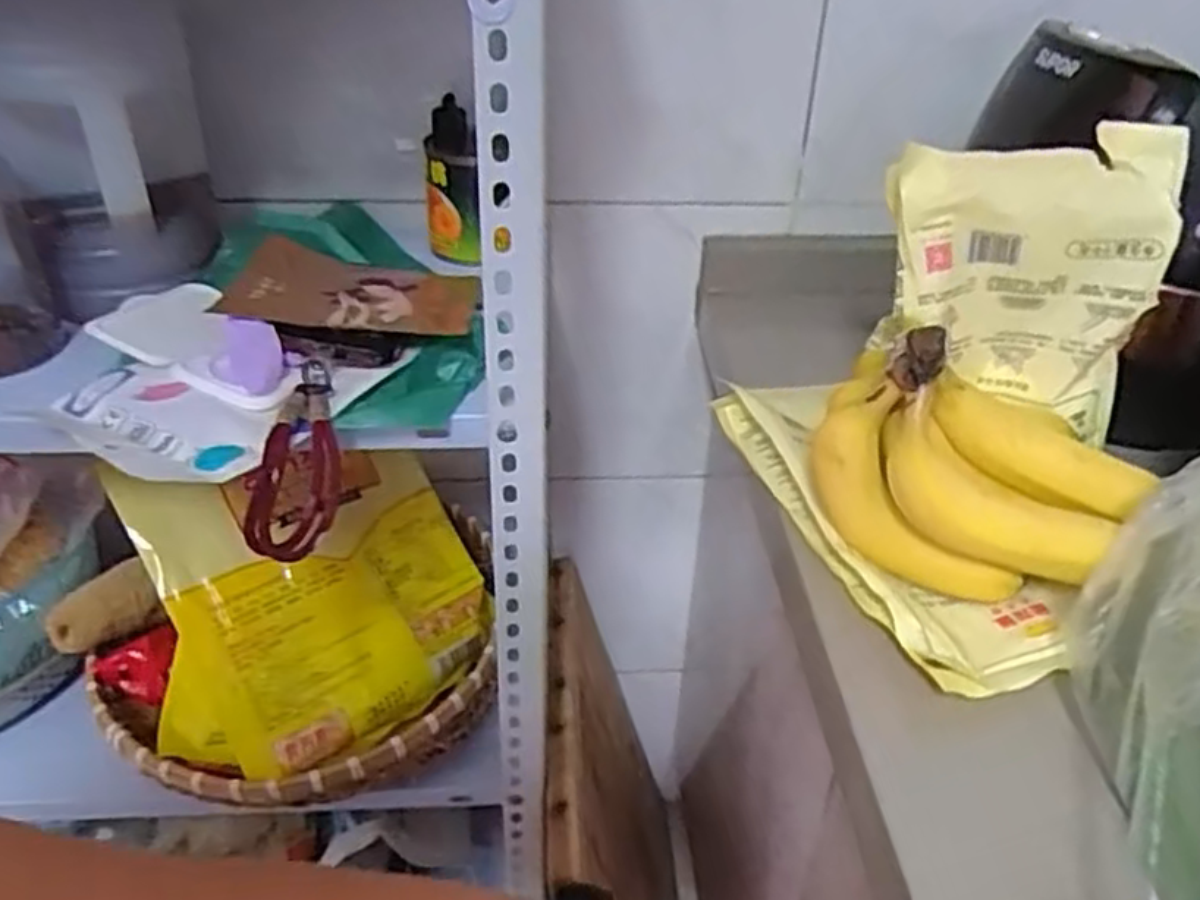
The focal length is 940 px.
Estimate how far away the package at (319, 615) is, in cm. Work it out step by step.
Endpoints: (101, 467), (489, 635)
True size ≈ 34.6 cm
Size in the image = sqrt((489 - 101)^2 + (635 - 467)^2) = 423 px
Depth = focal length * true size / size in the image = 940 * 34.6 / 423 = 76.9 cm
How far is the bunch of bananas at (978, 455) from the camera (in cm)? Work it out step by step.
Endpoints: (832, 394), (1090, 573)
True size ≈ 17.0 cm
Size in the image = sqrt((1090 - 832)^2 + (573 - 394)^2) = 314 px
Depth = focal length * true size / size in the image = 940 * 17.0 / 314 = 50.9 cm
